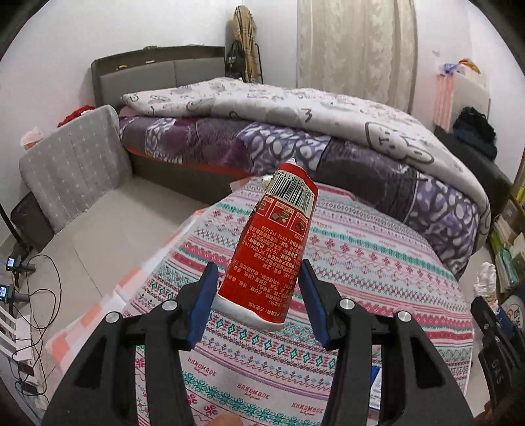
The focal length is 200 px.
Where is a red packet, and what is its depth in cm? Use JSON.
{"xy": [256, 290], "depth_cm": 9.4}
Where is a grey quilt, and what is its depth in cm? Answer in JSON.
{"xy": [94, 156], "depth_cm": 82.4}
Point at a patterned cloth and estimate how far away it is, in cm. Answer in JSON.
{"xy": [266, 377], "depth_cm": 18.8}
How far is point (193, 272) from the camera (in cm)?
30.8
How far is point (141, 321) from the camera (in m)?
0.066
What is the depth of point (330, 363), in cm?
19.6
